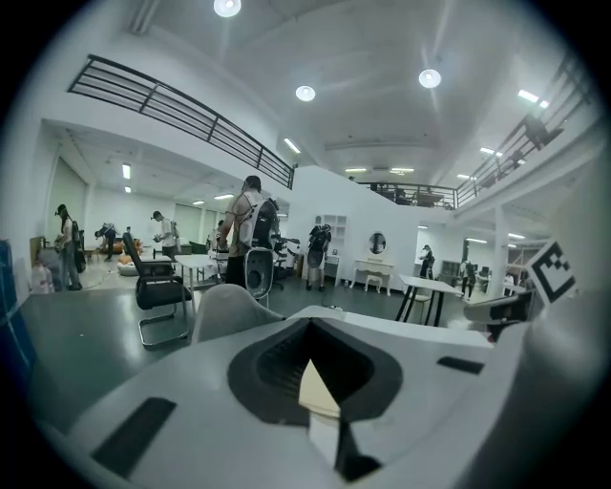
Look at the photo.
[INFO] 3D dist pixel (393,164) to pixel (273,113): 6.3 m.
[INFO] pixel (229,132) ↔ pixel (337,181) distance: 3.2 m.
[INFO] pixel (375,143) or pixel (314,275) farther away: Pixel (375,143).
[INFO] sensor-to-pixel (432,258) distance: 4.2 m.
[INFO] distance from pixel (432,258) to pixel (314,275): 4.3 m.
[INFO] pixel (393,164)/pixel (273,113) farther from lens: Pixel (393,164).
